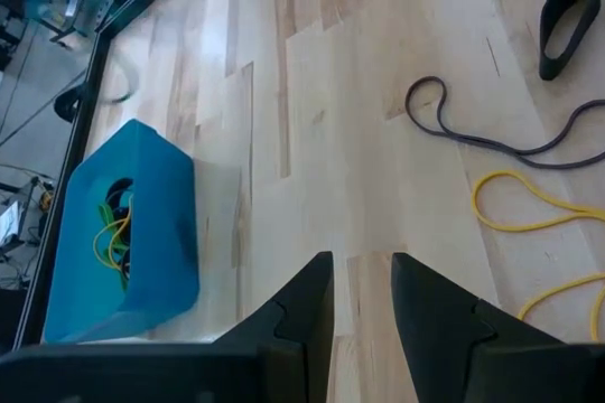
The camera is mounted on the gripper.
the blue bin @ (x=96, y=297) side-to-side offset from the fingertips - 23.6 centimetres left
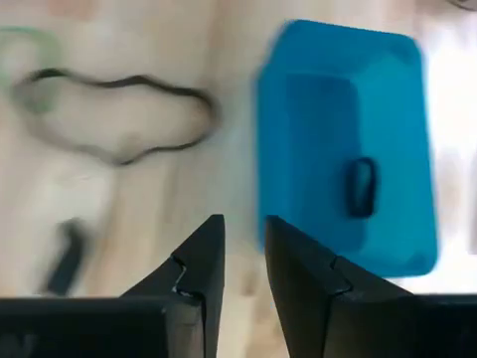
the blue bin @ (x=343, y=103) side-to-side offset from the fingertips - 10.7 centimetres right
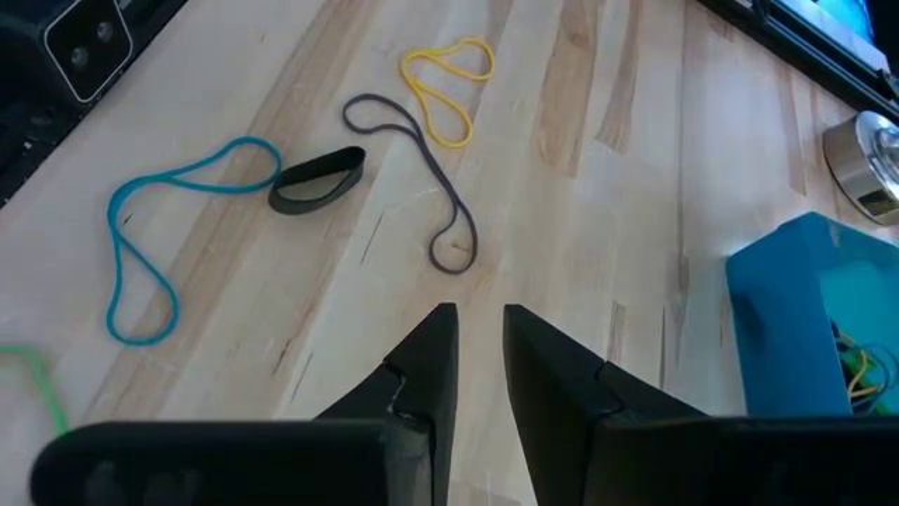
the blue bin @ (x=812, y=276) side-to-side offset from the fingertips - 23.0 centimetres right
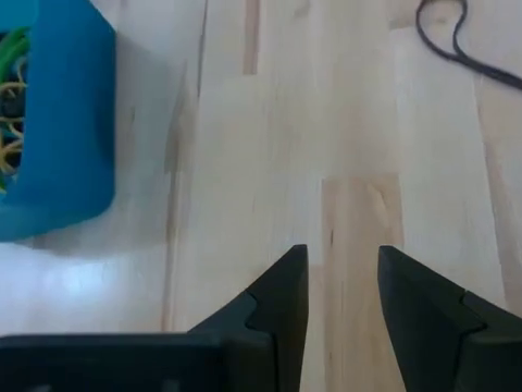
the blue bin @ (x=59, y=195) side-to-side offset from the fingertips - 15.8 centimetres left
